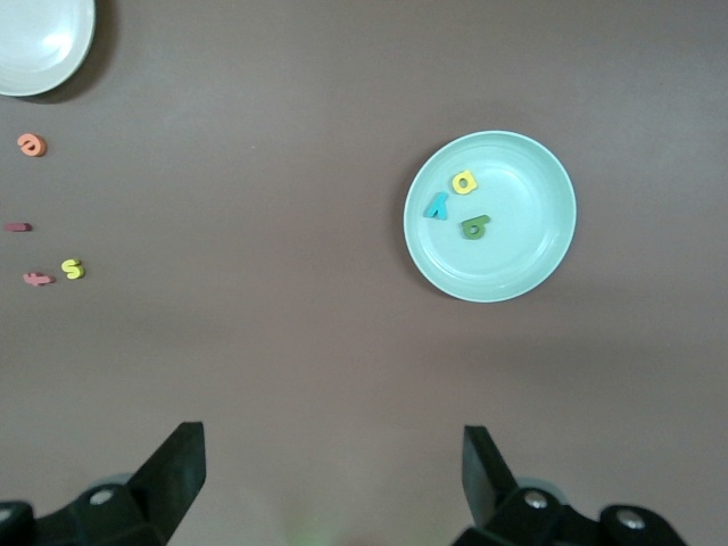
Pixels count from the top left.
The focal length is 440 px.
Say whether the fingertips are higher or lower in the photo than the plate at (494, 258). lower
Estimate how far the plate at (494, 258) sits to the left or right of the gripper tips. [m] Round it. right 0.17 meters
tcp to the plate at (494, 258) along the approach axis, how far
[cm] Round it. about 38 centimeters
